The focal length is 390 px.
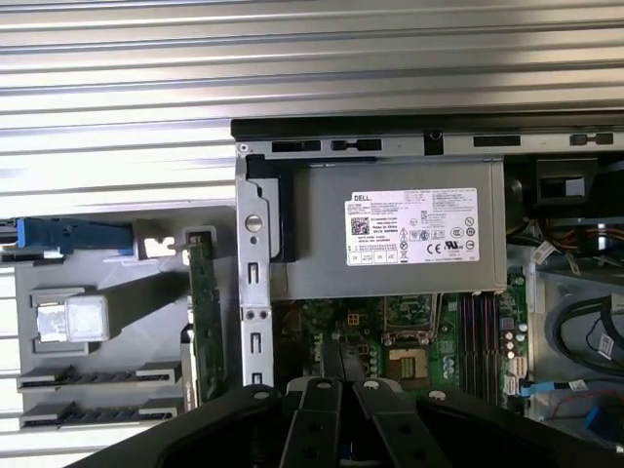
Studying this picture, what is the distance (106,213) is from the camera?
377 millimetres

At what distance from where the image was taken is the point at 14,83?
1.233 feet

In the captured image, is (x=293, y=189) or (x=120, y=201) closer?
(x=293, y=189)

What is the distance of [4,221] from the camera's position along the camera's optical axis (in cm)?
22.4

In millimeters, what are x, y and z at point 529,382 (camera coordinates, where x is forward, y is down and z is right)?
(355, 135, 203)

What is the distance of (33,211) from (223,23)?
0.263 meters

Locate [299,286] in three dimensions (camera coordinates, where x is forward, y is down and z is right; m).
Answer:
(0.222, 0.028, -0.007)

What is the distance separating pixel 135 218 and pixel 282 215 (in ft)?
0.744

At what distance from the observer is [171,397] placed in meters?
0.372

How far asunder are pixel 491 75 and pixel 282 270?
0.302 meters

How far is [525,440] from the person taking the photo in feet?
0.284

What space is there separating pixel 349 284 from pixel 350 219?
3.7cm

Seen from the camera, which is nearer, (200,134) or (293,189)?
(293,189)

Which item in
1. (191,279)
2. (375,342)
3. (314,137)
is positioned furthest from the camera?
(375,342)

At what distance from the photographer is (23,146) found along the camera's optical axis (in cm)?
37.7

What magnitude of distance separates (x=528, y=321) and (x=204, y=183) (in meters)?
0.346

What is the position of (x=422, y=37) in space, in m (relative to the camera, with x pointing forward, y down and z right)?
(0.373, -0.196, 0.107)

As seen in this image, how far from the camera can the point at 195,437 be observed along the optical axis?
0.282ft

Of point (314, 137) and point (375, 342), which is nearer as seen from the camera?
point (314, 137)

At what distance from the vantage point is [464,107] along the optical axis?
37.3 centimetres

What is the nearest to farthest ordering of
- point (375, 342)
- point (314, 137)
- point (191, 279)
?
point (314, 137), point (191, 279), point (375, 342)

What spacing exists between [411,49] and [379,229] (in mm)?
241

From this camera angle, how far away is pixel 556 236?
344 mm
